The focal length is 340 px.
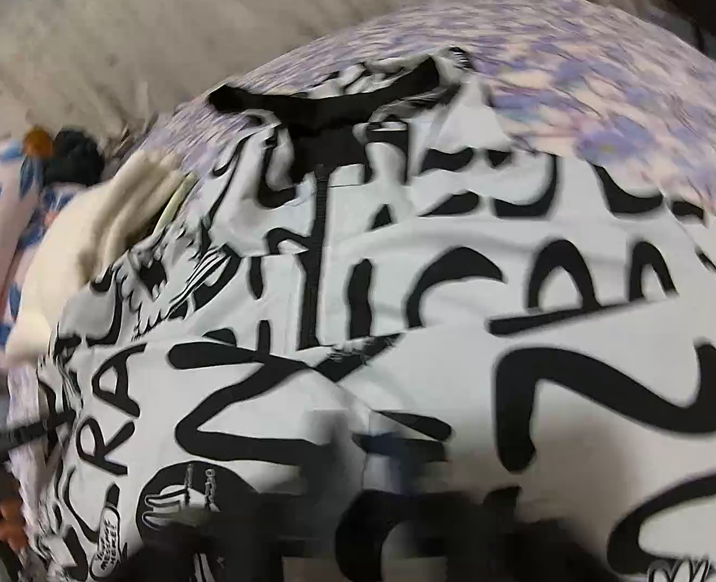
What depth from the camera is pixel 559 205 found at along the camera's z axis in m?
0.154

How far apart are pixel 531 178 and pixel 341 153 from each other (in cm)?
14.3

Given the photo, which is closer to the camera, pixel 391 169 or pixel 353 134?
pixel 391 169

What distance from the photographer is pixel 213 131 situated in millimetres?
494

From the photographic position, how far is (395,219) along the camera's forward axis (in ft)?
0.630

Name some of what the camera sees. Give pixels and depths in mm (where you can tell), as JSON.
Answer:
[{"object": "sheet", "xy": [602, 78]}, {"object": "jacket", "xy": [466, 312], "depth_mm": 141}, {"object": "cream fleece garment", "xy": [101, 241], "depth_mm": 266}]

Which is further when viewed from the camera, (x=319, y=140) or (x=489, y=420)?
(x=319, y=140)

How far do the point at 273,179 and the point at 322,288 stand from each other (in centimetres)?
11.3

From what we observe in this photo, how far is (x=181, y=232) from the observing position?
10.23 inches

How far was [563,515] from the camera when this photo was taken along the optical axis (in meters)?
0.076

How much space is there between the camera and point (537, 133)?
0.203 meters

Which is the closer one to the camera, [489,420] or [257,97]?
[489,420]

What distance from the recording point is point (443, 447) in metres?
0.104

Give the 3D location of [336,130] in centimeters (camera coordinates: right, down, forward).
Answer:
(-1.8, -14.0, 26.7)

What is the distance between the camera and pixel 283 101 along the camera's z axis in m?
0.277

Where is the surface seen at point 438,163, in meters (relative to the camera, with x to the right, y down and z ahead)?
(0.051, -0.082, 0.198)

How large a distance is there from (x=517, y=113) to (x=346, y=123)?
0.144 meters

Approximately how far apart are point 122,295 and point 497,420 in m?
0.299
